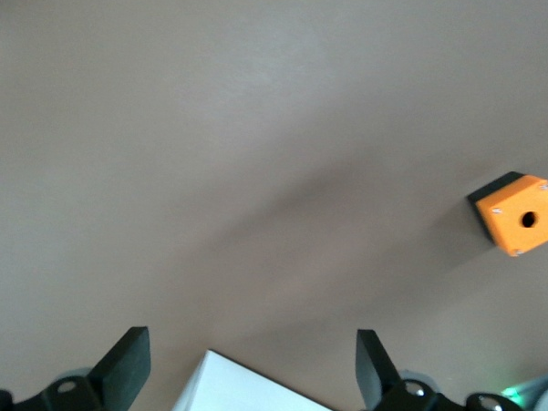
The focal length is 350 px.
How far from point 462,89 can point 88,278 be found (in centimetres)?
60.1

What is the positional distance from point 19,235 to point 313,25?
51.7cm

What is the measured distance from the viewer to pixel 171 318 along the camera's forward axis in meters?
0.56

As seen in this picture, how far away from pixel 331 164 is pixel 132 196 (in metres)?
0.28

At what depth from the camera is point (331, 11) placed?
0.43 metres

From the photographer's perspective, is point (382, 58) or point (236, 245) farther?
point (236, 245)

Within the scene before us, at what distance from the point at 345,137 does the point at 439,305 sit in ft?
0.99

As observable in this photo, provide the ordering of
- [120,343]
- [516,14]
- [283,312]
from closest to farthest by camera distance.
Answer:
[120,343] < [516,14] < [283,312]

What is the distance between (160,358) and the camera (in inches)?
23.05

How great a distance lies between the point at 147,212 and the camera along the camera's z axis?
0.51 meters

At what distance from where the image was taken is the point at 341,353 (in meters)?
0.57

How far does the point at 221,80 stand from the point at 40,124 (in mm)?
257

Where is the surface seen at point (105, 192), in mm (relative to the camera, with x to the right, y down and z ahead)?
(-242, -18, 508)

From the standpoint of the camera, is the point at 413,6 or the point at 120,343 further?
the point at 413,6

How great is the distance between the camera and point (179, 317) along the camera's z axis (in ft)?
1.84

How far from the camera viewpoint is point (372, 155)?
478 millimetres

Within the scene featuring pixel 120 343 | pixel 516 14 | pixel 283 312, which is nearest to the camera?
pixel 120 343

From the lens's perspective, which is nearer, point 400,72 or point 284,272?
point 400,72

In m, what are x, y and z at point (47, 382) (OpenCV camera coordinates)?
(-0.392, 0.307, 0.608)

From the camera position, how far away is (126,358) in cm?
12.7

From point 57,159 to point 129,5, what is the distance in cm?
22.8

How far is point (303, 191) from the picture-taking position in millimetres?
496

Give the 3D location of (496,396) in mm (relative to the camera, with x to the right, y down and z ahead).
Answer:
(62, 54, 96)
